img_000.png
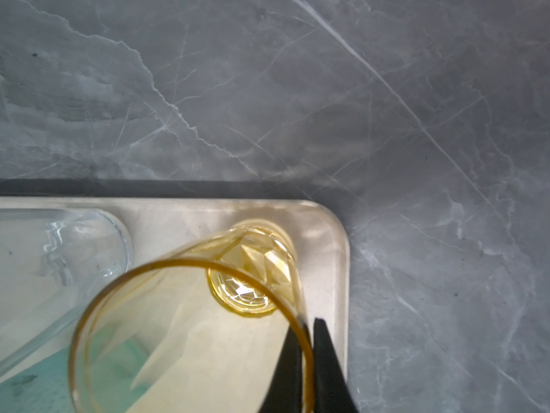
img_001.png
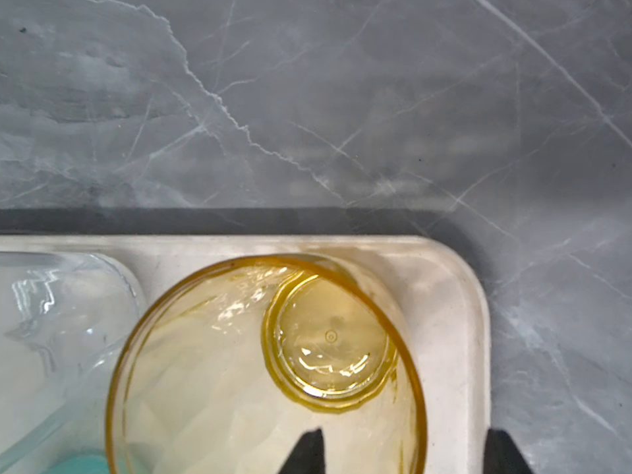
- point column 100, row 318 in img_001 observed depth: 0.234 metres
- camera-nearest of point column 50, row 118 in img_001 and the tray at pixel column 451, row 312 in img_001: the tray at pixel column 451, row 312 in img_001
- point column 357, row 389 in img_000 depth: 0.182 metres
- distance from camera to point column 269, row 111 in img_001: 0.213 metres
